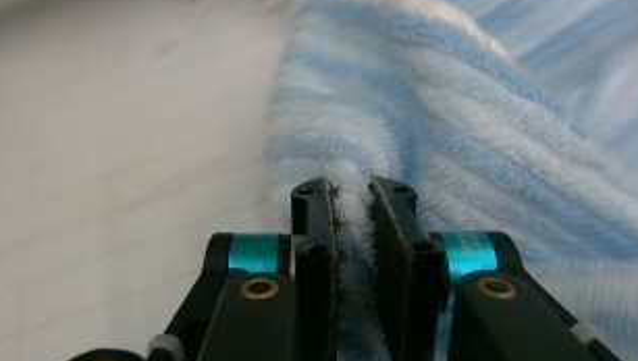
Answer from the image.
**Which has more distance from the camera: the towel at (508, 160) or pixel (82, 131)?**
Pixel (82, 131).

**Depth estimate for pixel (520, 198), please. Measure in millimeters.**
Somewhere near 142 millimeters.

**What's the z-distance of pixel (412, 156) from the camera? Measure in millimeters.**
The depth is 156 millimeters.

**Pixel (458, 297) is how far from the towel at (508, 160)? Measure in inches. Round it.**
Just about 4 inches.

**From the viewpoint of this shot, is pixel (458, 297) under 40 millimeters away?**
nope

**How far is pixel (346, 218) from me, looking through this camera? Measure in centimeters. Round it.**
I'd estimate 12 centimeters.

